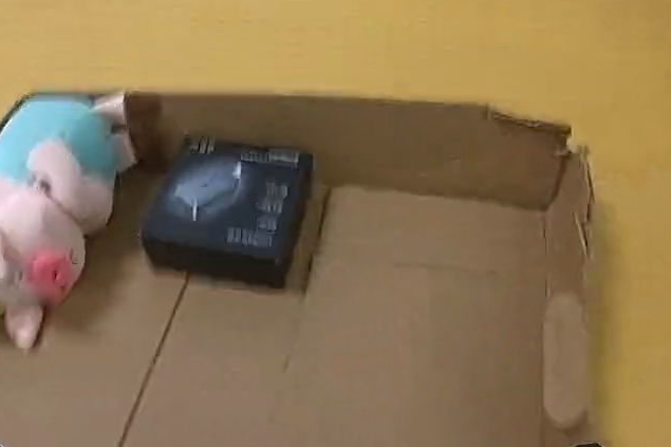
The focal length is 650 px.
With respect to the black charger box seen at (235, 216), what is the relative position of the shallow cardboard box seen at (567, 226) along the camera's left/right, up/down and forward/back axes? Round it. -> 22 centimeters right, then 1 centimeter down, then 4 centimeters back
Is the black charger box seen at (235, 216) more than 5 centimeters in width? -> Yes
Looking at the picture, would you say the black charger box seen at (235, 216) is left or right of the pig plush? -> Right
